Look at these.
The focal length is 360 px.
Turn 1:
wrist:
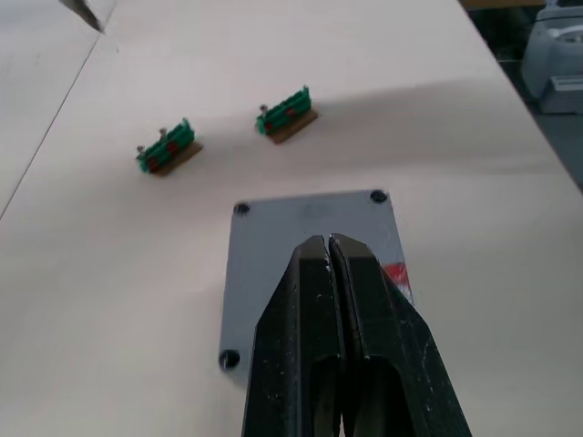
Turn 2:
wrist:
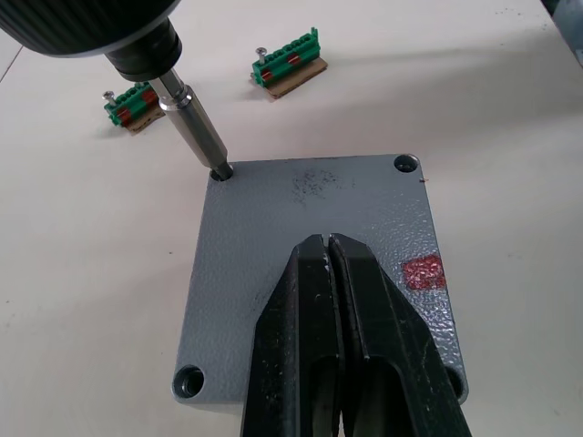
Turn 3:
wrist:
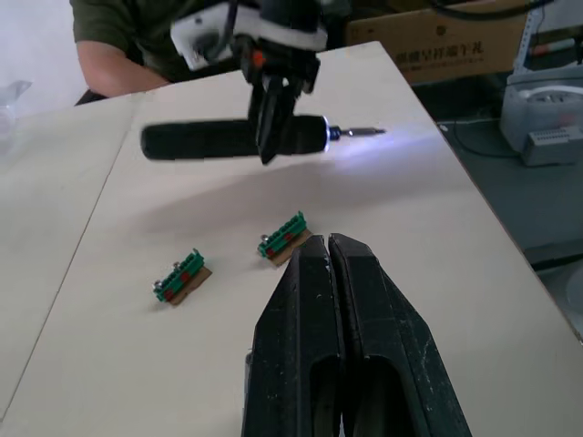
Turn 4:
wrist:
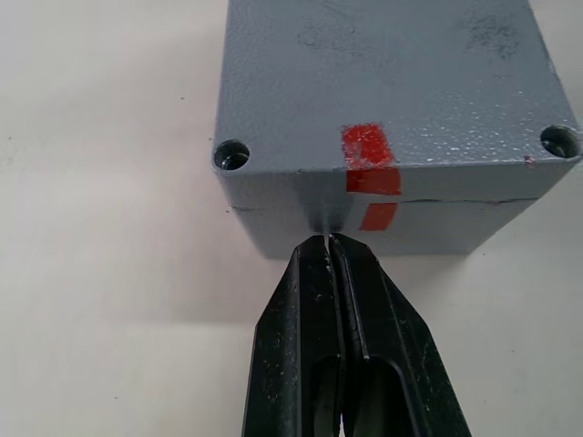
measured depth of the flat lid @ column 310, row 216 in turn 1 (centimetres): 16.0
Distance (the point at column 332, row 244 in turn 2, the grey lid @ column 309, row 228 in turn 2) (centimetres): 1.3
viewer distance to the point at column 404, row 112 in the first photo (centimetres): 27.6
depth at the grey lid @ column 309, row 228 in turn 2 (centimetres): 10.9
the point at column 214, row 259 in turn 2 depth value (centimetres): 10.6
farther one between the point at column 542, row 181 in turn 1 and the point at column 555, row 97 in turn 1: point at column 555, row 97 in turn 1
